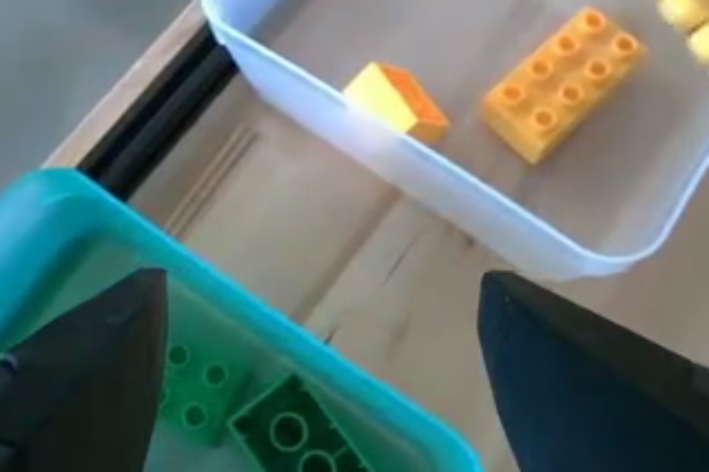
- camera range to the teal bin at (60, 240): 294 millimetres.
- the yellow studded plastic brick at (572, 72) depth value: 293 millimetres.
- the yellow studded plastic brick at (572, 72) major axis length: 66 millimetres.
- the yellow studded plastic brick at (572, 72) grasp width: 33 millimetres.
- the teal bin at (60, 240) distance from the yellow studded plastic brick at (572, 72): 221 millimetres.
